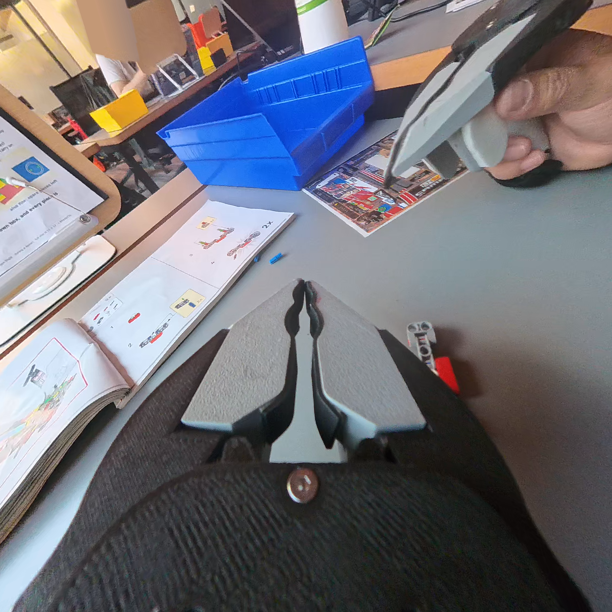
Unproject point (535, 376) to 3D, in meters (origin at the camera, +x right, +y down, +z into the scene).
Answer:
(0.127, 0.039, 0.142)

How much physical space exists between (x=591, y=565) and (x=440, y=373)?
0.280ft

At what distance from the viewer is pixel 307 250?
275 mm

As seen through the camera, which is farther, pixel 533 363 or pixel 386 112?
pixel 386 112

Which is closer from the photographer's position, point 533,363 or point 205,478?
point 205,478

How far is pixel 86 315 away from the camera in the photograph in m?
0.343

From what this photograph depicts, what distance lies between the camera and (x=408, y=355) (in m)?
0.084

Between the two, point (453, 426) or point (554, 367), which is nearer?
point (453, 426)

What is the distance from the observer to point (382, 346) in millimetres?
88

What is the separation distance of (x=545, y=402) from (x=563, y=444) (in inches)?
0.77

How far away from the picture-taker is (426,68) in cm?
33.1

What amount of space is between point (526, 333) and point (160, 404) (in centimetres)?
19.5

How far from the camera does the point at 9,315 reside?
0.432 meters

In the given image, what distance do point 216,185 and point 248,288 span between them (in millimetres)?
310

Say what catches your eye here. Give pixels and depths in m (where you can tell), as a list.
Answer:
- open instruction booklet (185, 285): 0.307 m
- blue pin (275, 258): 0.279 m
- sticker sheet (371, 202): 0.287 m
- blue bin (274, 132)

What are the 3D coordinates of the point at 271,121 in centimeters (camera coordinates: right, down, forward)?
(-7.2, -37.9, 52.7)

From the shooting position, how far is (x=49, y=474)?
0.663 ft

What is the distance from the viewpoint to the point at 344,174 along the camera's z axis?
34.7 cm
